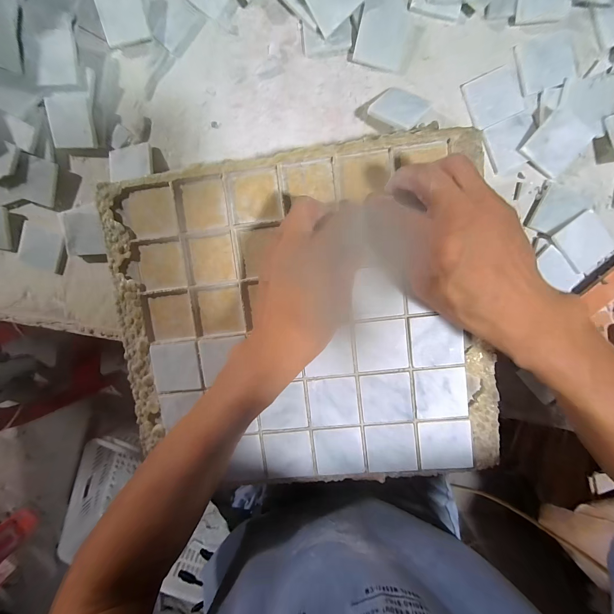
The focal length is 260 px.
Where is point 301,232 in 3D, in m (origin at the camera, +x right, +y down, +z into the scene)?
(-0.004, -0.055, 0.195)

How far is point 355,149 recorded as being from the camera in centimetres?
23.6

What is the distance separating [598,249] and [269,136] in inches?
14.19

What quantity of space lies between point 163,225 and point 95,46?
0.21 metres

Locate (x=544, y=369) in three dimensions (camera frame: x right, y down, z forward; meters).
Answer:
(0.165, 0.043, 0.182)

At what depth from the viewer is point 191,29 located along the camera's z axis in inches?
10.85

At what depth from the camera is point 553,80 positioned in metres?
0.26

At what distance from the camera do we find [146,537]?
0.625 feet

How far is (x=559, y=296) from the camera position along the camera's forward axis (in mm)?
179

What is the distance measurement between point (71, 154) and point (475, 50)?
1.446 feet

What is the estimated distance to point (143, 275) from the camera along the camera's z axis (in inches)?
10.34

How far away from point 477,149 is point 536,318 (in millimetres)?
153

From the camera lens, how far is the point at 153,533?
19.2cm

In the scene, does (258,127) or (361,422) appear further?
(258,127)

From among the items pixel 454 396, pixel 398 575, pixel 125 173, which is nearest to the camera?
pixel 398 575

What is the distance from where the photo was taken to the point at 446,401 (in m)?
0.25

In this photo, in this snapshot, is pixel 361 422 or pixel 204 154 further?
pixel 204 154

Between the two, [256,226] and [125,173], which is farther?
[125,173]

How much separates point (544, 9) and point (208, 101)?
1.113 feet

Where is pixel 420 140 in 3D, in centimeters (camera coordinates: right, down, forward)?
(10.0, -14.6, 23.1)

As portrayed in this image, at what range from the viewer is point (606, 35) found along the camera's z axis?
0.26 metres

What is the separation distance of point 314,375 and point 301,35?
34.9cm

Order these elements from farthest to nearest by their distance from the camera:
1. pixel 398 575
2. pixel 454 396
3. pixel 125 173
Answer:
pixel 125 173
pixel 454 396
pixel 398 575
